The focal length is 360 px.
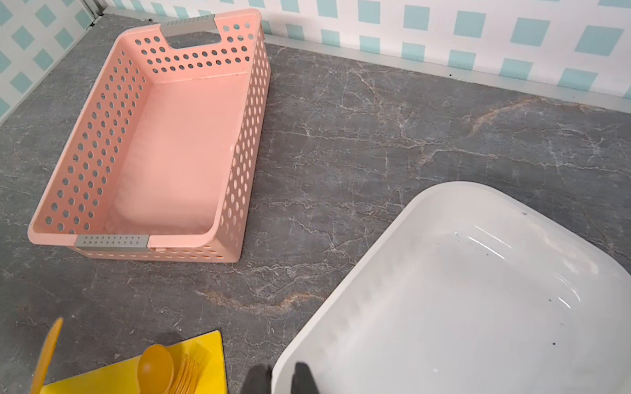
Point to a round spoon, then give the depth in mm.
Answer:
(156, 374), 325 mm

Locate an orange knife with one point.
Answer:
(42, 379)

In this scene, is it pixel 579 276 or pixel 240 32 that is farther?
pixel 240 32

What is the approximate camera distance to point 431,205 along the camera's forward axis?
0.315m

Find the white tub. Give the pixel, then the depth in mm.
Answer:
[331, 323], 293 mm

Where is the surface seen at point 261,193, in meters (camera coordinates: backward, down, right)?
(-0.410, -0.004, -0.064)

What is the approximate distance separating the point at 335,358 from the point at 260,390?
0.826 feet

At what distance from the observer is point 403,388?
11.87 inches

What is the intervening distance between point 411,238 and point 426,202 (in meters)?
0.035

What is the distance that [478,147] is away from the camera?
15.50 inches

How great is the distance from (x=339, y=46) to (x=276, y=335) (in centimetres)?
38.9

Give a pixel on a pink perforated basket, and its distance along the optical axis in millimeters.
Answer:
(85, 145), 404 millimeters

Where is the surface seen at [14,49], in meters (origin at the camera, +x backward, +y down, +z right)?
(-0.611, -0.258, -0.563)

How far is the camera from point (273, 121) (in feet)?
1.494

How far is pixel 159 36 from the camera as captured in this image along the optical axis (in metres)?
0.464

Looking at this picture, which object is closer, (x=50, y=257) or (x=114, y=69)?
(x=50, y=257)

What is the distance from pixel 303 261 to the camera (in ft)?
1.197

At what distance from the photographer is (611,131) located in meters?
0.380

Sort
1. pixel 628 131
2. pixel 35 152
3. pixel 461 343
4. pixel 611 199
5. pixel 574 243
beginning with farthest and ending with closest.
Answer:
1. pixel 35 152
2. pixel 628 131
3. pixel 611 199
4. pixel 461 343
5. pixel 574 243

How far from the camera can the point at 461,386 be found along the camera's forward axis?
0.976 ft

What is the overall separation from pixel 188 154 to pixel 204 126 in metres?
0.044
